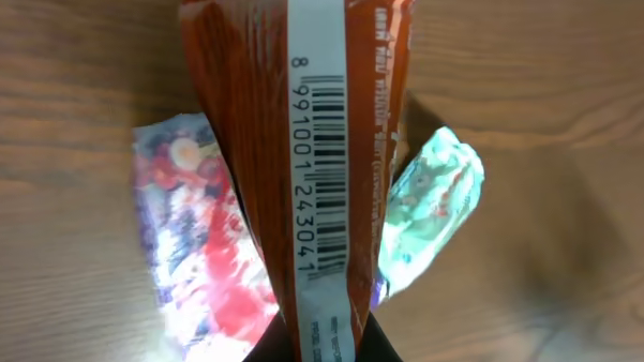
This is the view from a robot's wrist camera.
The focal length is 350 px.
Depth-wise, which is further back, the point at column 92, row 208 or the point at column 578, row 185? the point at column 578, row 185
Which is nearer to the camera, would you say: the point at column 440, row 70 or the point at column 585, row 51? the point at column 440, row 70
Need the farther of the point at column 523, row 120 and the point at column 395, row 298 from the camera. the point at column 523, row 120
How far does the camera sit from the point at column 523, row 322? 32.5 centimetres
